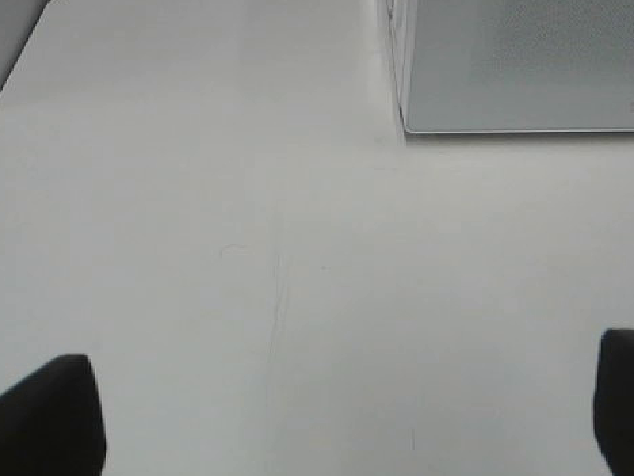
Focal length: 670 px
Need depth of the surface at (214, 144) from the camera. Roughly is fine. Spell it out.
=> fifty-six centimetres
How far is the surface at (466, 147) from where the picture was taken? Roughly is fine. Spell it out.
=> fifty-five centimetres
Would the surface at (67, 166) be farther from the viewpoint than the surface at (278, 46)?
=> no
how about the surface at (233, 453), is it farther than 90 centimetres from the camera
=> no
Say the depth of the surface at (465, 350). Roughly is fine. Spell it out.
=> forty-two centimetres
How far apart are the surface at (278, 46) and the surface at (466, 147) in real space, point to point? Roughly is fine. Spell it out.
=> twenty-two centimetres
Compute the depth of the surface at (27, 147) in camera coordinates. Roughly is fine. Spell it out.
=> fifty-seven centimetres
